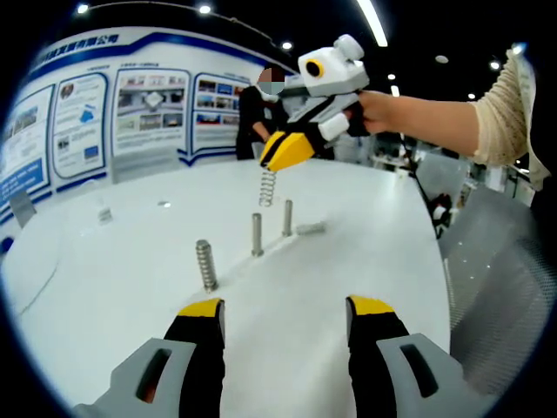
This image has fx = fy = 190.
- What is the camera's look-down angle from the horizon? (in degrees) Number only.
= 21
